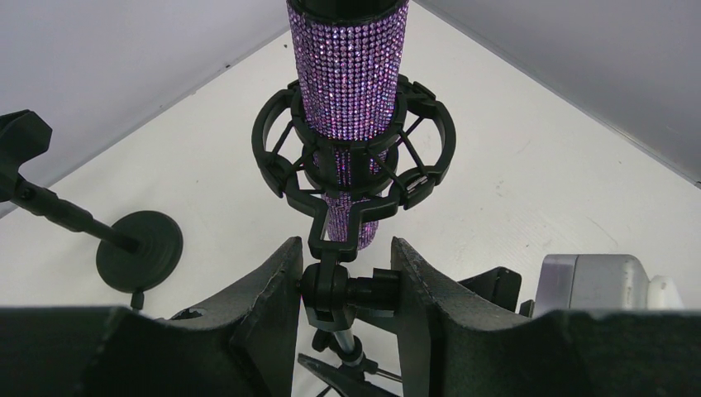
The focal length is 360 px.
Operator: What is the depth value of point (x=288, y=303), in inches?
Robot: Approx. 3.9 in
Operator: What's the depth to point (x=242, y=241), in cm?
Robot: Approx. 46.6 cm
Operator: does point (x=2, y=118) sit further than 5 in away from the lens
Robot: Yes
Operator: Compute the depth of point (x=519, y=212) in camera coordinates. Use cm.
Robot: Approx. 45.3 cm
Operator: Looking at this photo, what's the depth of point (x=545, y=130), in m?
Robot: Approx. 0.498 m
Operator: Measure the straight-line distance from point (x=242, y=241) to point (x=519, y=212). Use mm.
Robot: Approx. 362 mm
